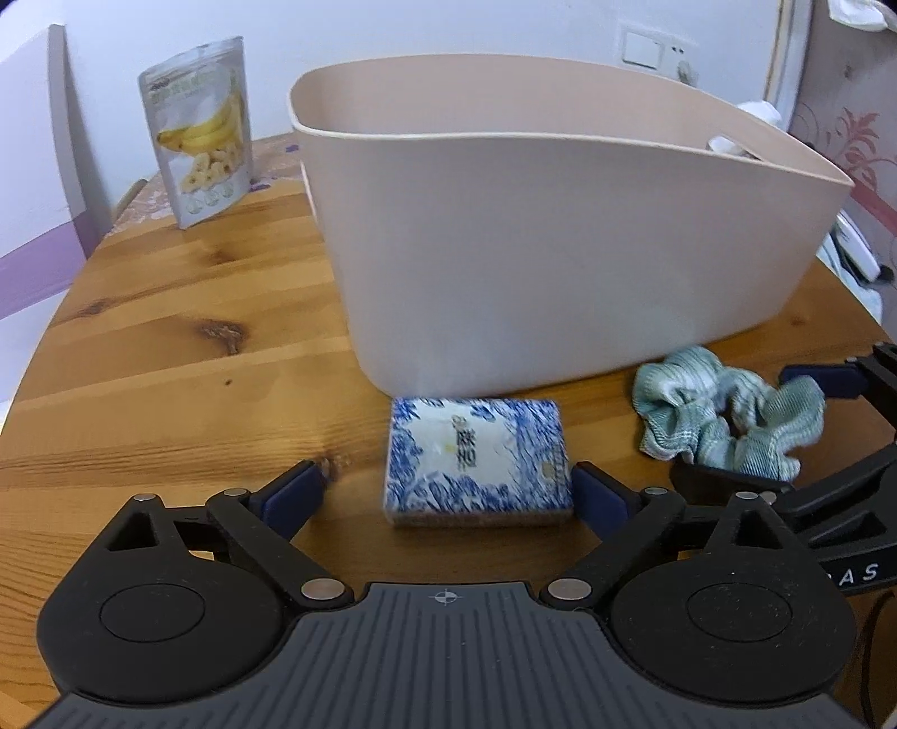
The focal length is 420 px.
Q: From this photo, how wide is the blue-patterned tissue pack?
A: 0.062m
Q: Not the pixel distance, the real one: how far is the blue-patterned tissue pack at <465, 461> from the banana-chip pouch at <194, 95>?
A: 0.341m
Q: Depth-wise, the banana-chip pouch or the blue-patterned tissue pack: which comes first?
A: The blue-patterned tissue pack
